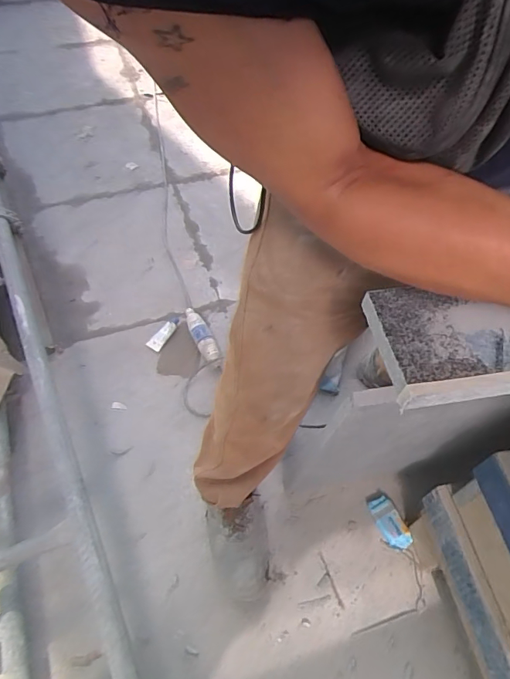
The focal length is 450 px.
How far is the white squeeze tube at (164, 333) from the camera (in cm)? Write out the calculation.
Edge pixels: (176, 317), (151, 350)
True span: about 11.5 cm
Span in pixels = sqrt((176 - 151)^2 + (350 - 317)^2) = 41 px
Depth = focal length * true span / span in pixels = 450 * 11.5 / 41 = 126.2 cm
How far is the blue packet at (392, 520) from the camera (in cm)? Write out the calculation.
Edge pixels: (373, 493), (405, 550)
True span: about 14.3 cm
Span in pixels = sqrt((405 - 373)^2 + (550 - 493)^2) = 65 px
Depth = focal length * true span / span in pixels = 450 * 14.3 / 65 = 99.0 cm
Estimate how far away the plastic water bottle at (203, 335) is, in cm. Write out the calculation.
Edge pixels: (188, 308), (215, 362)
True span: about 16.6 cm
Span in pixels = sqrt((215 - 188)^2 + (362 - 308)^2) = 60 px
Depth = focal length * true span / span in pixels = 450 * 16.6 / 60 = 124.5 cm
